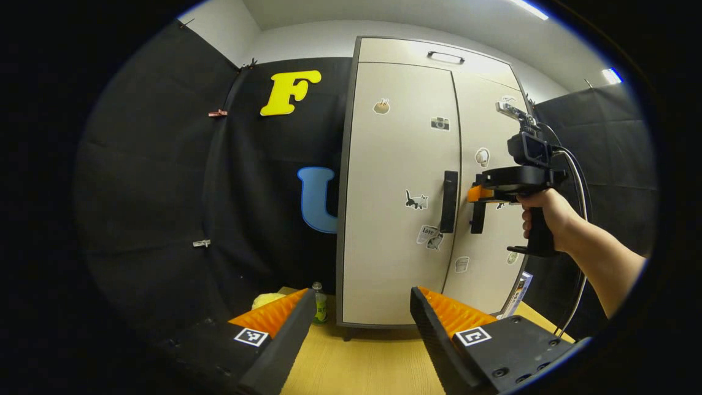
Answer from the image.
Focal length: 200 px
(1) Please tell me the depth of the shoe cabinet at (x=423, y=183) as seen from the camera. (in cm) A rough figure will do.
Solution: 41 cm.
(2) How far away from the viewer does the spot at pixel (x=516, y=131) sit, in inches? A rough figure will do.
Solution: 14 in.
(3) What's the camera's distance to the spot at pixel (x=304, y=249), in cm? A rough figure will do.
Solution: 86 cm.
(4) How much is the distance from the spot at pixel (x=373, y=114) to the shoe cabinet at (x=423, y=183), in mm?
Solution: 212 mm.
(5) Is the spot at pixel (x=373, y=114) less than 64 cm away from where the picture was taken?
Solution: Yes.
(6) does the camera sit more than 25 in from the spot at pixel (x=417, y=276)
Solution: No.
